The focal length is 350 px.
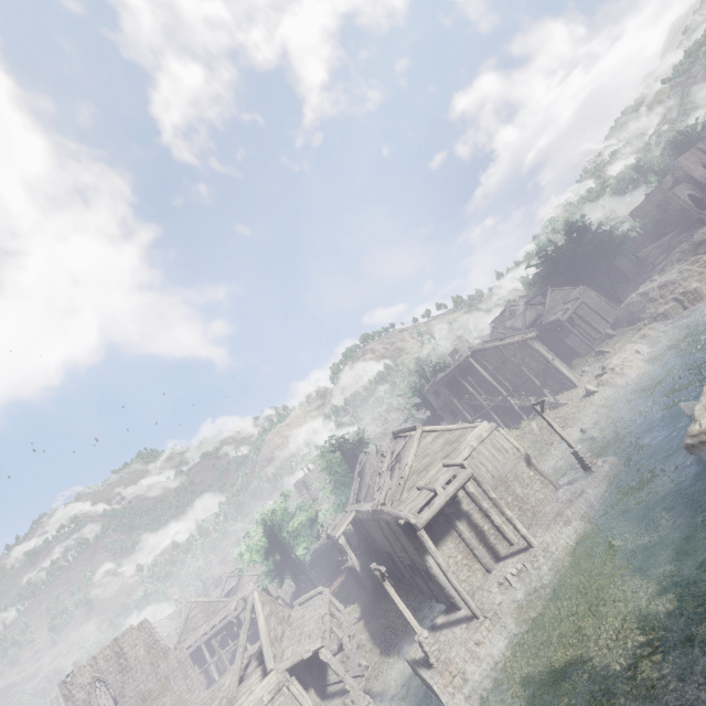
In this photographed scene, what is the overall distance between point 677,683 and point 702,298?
36442 millimetres

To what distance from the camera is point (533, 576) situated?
696 inches

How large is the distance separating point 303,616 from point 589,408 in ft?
89.6

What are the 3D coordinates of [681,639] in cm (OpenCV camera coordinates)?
(1010, 881, 1086)

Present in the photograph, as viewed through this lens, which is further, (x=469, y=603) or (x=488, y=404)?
(x=488, y=404)

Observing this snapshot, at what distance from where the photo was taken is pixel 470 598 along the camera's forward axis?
17.0 m

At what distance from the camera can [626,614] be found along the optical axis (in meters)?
13.0

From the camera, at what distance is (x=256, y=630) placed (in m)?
40.8

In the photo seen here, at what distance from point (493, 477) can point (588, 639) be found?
372 inches

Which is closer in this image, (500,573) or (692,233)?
(500,573)

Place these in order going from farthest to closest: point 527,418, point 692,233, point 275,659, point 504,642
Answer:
point 692,233 > point 527,418 > point 275,659 > point 504,642

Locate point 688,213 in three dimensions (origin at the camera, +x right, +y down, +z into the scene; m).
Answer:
(49.63, -20.62, 52.16)

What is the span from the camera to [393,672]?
20.0 meters

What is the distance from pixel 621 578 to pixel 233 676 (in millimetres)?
20120

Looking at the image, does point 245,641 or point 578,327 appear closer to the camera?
point 245,641

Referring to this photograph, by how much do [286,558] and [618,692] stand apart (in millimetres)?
32165

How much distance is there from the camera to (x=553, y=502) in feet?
70.9

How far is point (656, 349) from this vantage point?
101ft

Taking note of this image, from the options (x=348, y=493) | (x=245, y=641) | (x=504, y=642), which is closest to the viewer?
(x=504, y=642)

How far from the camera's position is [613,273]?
2179 inches

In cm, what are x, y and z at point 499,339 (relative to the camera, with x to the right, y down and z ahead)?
(1731, -163, 4181)

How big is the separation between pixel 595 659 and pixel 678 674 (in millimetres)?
2992

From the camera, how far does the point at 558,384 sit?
115ft
